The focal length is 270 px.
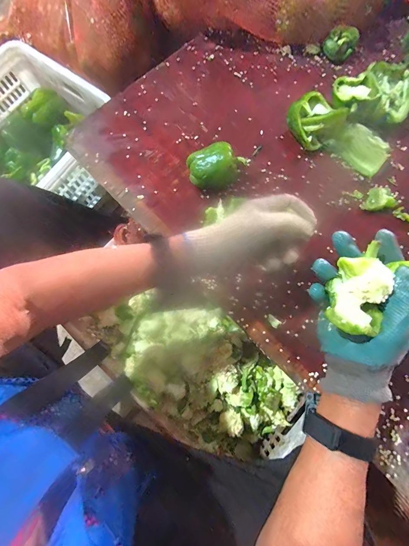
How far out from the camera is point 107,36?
0.598m

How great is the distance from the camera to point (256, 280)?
45.0 cm

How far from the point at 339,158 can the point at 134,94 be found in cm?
41.2

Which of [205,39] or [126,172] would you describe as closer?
[126,172]

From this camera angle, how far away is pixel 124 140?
508 mm

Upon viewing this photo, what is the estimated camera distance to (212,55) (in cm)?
54.8

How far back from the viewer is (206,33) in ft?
1.819

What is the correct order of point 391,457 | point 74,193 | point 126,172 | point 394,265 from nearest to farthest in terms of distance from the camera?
point 394,265 < point 391,457 < point 126,172 < point 74,193

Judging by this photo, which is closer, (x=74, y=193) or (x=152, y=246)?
(x=152, y=246)

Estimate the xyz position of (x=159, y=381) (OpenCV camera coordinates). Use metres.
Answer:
(-0.081, 0.198, 0.486)

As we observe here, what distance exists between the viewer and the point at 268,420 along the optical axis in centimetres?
53.9

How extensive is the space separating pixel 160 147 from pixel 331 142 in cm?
31.6

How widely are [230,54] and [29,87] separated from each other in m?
0.601

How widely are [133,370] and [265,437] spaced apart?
0.293m

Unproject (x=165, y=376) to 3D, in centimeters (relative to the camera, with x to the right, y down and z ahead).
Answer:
(-7.2, 18.8, 48.8)

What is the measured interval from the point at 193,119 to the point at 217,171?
159 millimetres

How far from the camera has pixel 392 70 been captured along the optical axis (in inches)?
19.74

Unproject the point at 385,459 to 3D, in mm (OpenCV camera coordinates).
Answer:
(260, 268, 383)

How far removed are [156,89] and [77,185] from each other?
0.310m

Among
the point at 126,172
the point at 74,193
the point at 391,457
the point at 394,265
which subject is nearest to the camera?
the point at 394,265

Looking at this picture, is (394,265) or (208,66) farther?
(208,66)

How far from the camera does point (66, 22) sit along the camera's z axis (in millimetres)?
688

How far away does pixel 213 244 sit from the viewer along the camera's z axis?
30.5 cm
